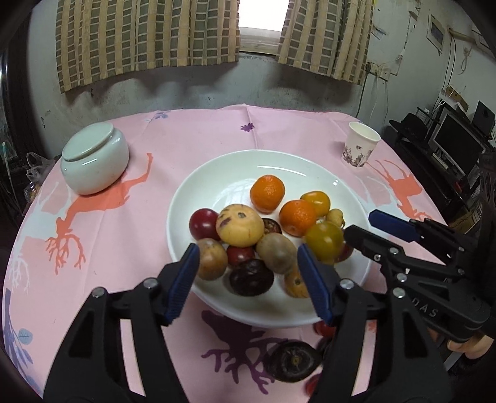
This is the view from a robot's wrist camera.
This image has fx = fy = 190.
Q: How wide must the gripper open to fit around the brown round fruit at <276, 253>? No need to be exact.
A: 32 millimeters.
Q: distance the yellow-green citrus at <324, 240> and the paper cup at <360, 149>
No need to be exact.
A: 246 millimeters.
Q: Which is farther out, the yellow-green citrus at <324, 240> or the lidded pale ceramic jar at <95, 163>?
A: The lidded pale ceramic jar.
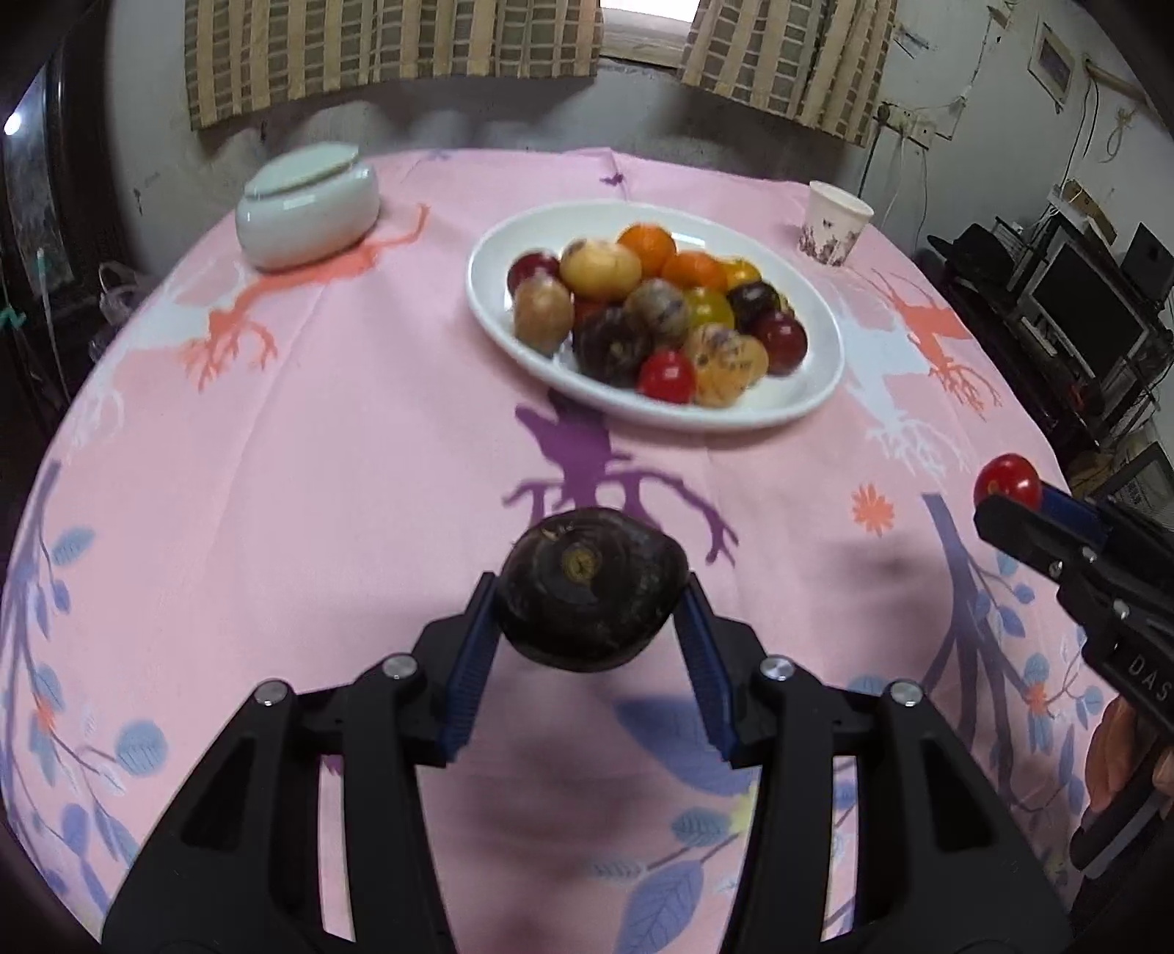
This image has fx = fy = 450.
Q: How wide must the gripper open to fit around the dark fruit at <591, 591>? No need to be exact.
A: 42 millimeters.
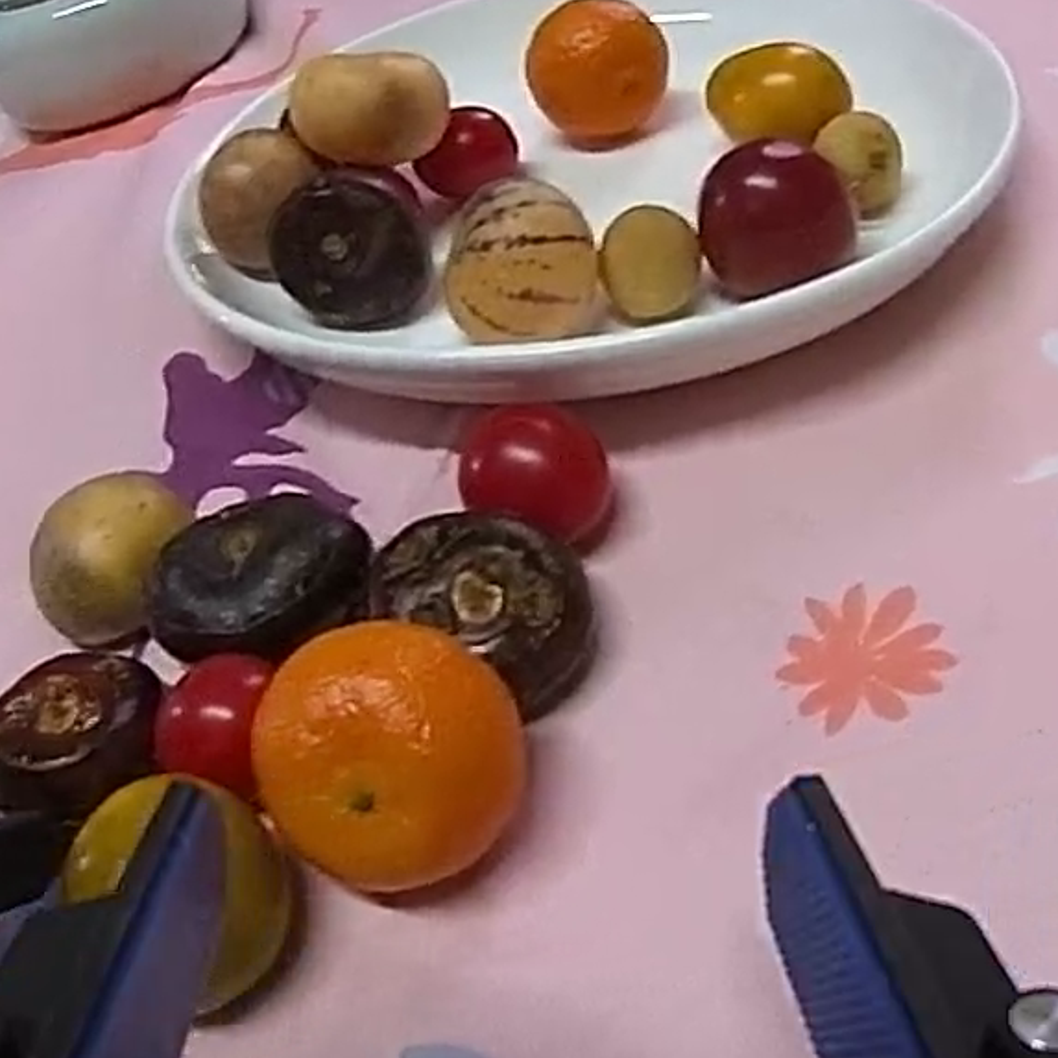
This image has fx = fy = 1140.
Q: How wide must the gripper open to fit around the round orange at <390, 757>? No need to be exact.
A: 46 millimeters.
